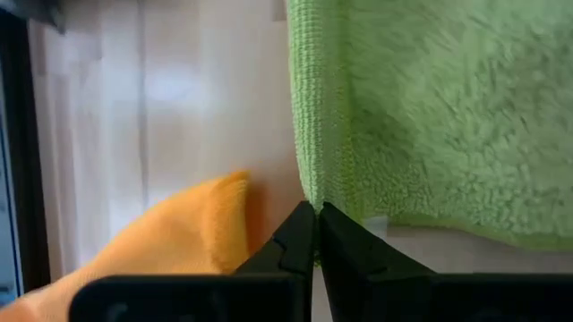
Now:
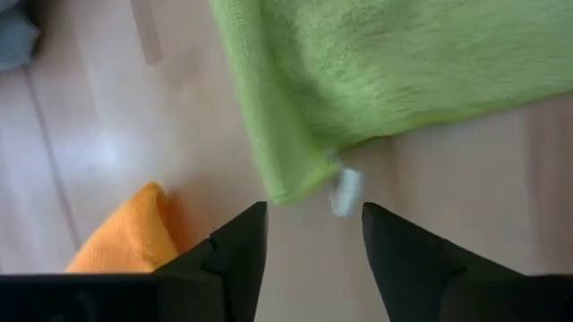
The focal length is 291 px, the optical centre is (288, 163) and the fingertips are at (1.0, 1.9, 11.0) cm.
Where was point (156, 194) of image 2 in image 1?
[245, 184]
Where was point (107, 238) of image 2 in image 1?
[179, 212]
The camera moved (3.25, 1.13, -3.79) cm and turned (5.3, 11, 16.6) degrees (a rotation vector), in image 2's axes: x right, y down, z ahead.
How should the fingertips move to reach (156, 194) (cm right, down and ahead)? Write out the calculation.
In image 1: (245, 184)
Lens distortion: small
Corrected for the turn = (245, 184) rotated by (-5.3, -11, -16.6) degrees = (198, 233)
Disparity in x = 198 - 156 = 42 px
Pixels from centre = 198 - 288 = -90 px
Depth = (focal length * move right - pixels from centre * move ahead) / disparity = (291 * 3.25 - (-90) * (-3.79)) / 42 = (945.75 - 341.1) / 42 = 604.65 / 42 = 14.4 cm
Right of the camera = (x - centre x) * depth / focal length = (156 - 288) * 14.4 / 291 = -6.5 cm
Down from the camera = (y - centre y) * depth / focal length = (194 - 163) * 14.4 / 291 = 1.5 cm
From the fingertips = (right, down, depth) - fingertips = (-6.5, 1.5, 14.4) - (1.0, 1.9, 11.0) = (-7.5, -0.4, 3.4) cm
Between the fingers? no
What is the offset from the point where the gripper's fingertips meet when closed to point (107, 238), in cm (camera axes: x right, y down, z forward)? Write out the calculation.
In image 1: (179, 212)
Lens distortion: small
Corrected for the turn = (179, 212) rotated by (-5.3, -11, -16.6) degrees = (132, 288)
Disparity in y = 288 - 238 = 50 px
Pixels from centre = 288 - 163 = 125 px
Depth = (focal length * move down - pixels from centre * move ahead) / disparity = (291 * 1.13 - 125 * (-3.79)) / 50 = (328.83 - (-473.75)) / 50 = 802.58 / 50 = 16.1 cm
Right of the camera = (x - centre x) * depth / focal length = (107 - 288) * 16.1 / 291 = -10.0 cm
Down from the camera = (y - centre y) * depth / focal length = (238 - 163) * 16.1 / 291 = 4.1 cm
From the fingertips = (right, down, depth) - fingertips = (-10.0, 4.1, 16.1) - (1.0, 1.9, 11.0) = (-11.0, 2.2, 5.1) cm
Between the fingers? no
